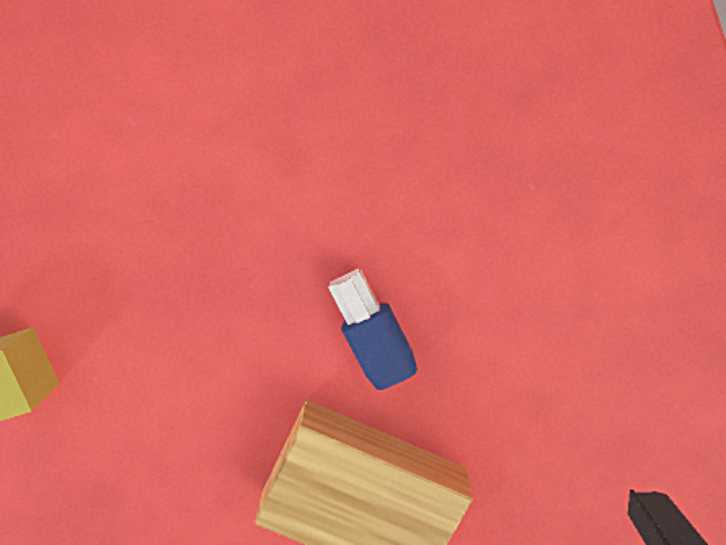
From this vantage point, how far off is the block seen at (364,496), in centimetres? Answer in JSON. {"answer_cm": 25.6}
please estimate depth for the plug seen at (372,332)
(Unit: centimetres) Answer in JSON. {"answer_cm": 24.9}
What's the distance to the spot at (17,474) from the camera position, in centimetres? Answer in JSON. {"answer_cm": 28.1}
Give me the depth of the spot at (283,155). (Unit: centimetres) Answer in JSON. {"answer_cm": 24.7}
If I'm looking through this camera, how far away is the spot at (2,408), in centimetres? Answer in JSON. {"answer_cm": 24.9}
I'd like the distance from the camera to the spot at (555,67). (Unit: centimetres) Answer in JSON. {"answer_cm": 23.8}
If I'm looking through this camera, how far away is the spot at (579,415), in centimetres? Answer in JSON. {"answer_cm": 27.0}
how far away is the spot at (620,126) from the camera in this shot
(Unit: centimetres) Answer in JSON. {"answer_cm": 24.3}
